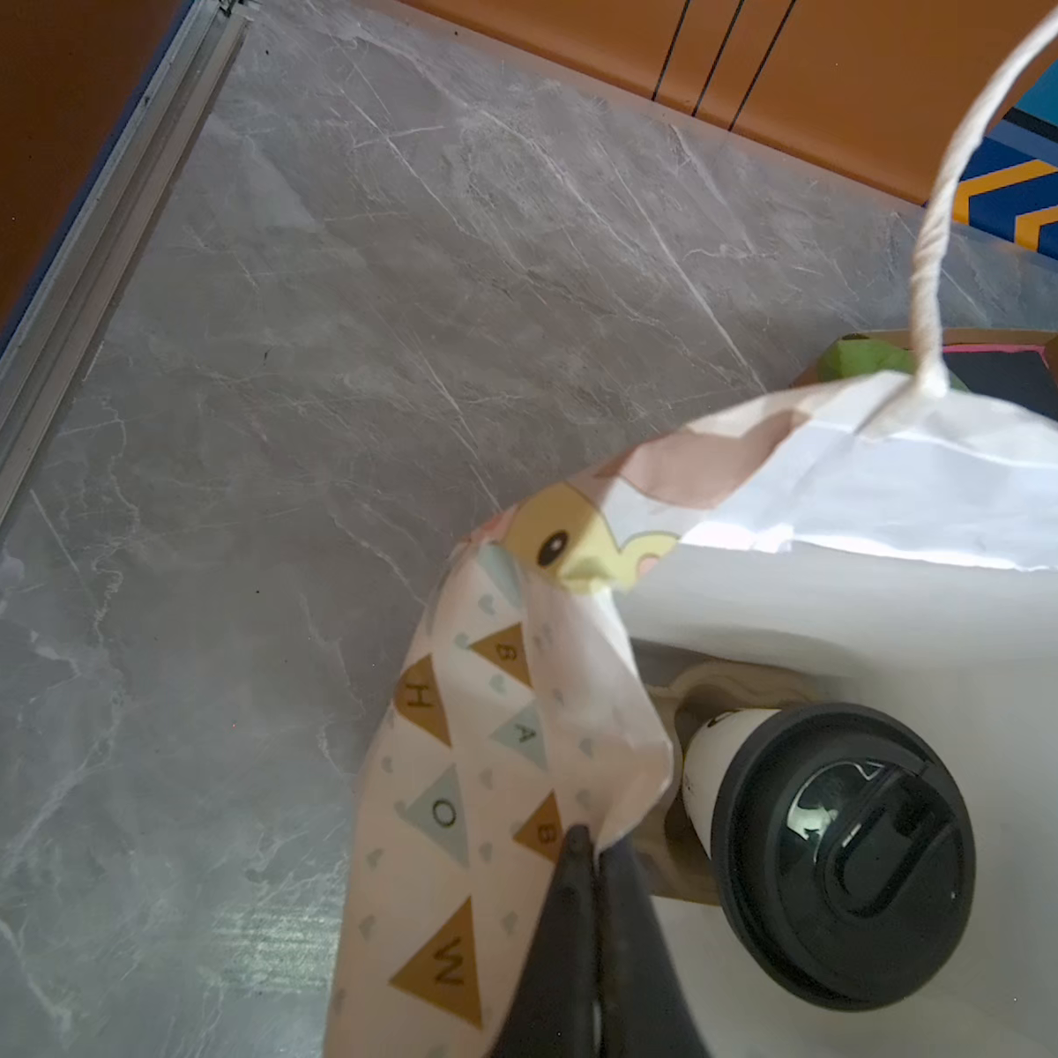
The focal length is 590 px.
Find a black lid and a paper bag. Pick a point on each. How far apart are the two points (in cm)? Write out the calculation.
Black lid: pixel (845, 853), depth ≈ 19.8 cm
Paper bag: pixel (964, 513), depth ≈ 11.3 cm
Difference across the image ≈ 10.6 cm
Depth difference = 19.8 - 11.3 = 8.5 cm
Total distance = √(difference across the image² + depth difference²) = √(10.6² + 8.5²) = 13.6 cm
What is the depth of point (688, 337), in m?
0.419
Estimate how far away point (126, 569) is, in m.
0.283
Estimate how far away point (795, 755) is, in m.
0.203
